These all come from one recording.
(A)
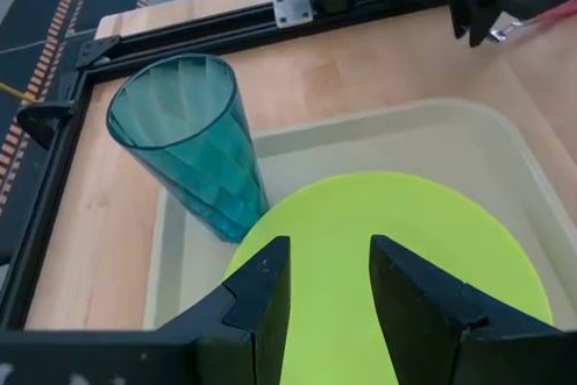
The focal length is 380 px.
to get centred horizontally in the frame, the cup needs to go right.
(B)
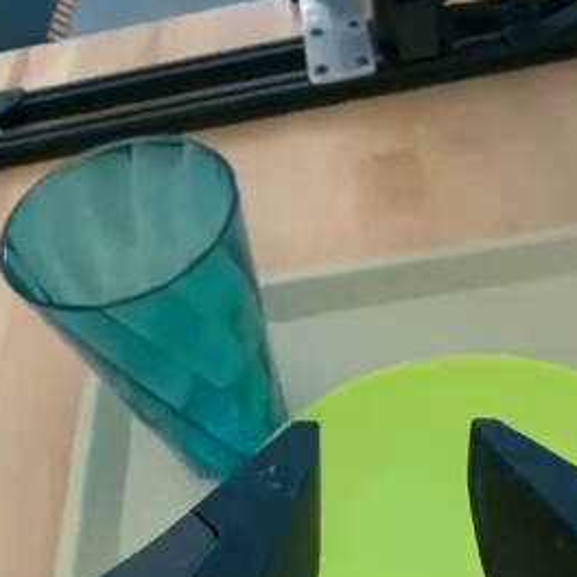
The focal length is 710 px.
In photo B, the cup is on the left.
